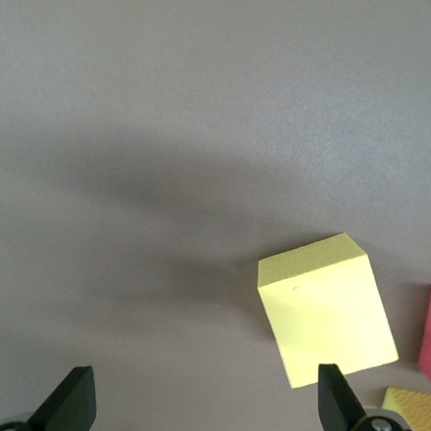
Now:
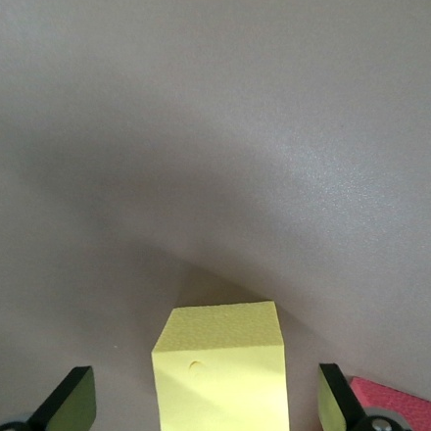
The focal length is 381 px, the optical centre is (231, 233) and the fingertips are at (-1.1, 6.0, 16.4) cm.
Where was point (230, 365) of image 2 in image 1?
[326, 281]
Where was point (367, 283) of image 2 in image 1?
[426, 195]
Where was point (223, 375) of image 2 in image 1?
[322, 291]
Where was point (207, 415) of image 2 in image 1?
[315, 328]
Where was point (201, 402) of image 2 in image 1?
[308, 319]
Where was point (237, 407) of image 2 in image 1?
[340, 314]
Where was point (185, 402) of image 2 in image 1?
[295, 323]
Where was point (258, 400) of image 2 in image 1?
[356, 304]
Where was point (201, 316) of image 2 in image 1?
[286, 258]
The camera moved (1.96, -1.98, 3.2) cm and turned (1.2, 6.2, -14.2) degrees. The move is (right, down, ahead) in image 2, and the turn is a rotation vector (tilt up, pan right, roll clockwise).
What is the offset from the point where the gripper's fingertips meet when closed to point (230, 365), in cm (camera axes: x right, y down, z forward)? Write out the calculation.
In image 1: (326, 281)
Lens distortion: small
With the camera's turn undone = (326, 281) rotated by (-1.2, -6.2, 14.2) degrees = (269, 305)
Disparity in y = 305 - 365 = -60 px
Pixels from centre = 305 - 233 = 72 px
Depth = (focal length * move down - pixels from centre * move ahead) / disparity = (381 * (-1.98) - 72 * 3.2) / (-60) = (-754.38 - 230.4) / (-60) = -984.78 / (-60) = 16.4 cm
Right of the camera = (x - centre x) * depth / focal length = (230 - 231) * 16.4 / 381 = 0.0 cm
Down from the camera = (y - centre y) * depth / focal length = (365 - 233) * 16.4 / 381 = 5.7 cm
From the fingertips = (right, down, depth) - fingertips = (0.0, 5.7, 16.4) - (-1.1, 6.0, 16.4) = (1.1, -0.3, 0.0) cm
Between the fingers? yes
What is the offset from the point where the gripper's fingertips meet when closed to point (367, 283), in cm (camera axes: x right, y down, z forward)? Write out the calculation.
In image 1: (426, 195)
Lens distortion: small
With the camera's turn undone = (426, 195) rotated by (-1.2, -6.2, 14.2) degrees = (379, 246)
Disparity in y = 246 - 283 = -37 px
Pixels from centre = 246 - 233 = 13 px
Depth = (focal length * move down - pixels from centre * move ahead) / disparity = (381 * (-1.98) - 13 * 3.2) / (-37) = (-754.38 - 41.6) / (-37) = -795.98 / (-37) = 21.5 cm
Right of the camera = (x - centre x) * depth / focal length = (367 - 231) * 21.5 / 381 = 7.7 cm
Down from the camera = (y - centre y) * depth / focal length = (283 - 233) * 21.5 / 381 = 2.8 cm
From the fingertips = (right, down, depth) - fingertips = (7.7, 2.8, 21.5) - (-1.1, 6.0, 16.4) = (8.8, -3.2, 5.1) cm
Between the fingers? no
